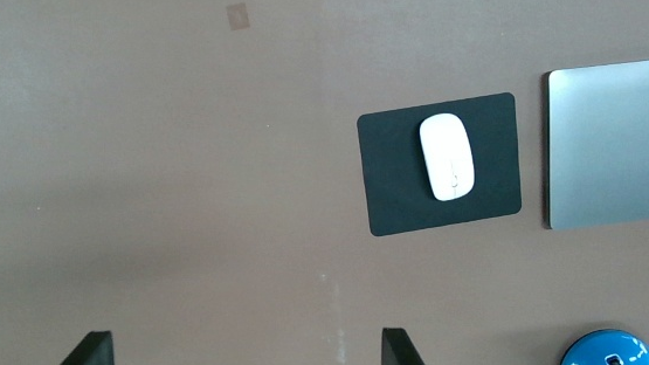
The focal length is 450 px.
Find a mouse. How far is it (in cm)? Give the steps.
Location: (444, 140)
Opposite edges: (438, 113), (457, 198)
Span in pixels = √((457 - 438)² + (198 - 113)²) = 87 px
Physical span ≈ 11.0 cm
Distance = focal length × physical span / span in pixels = 450 × 11.0 / 87 = 56.9 cm
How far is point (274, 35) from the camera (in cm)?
55.1
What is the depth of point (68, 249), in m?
0.581
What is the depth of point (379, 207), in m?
0.594
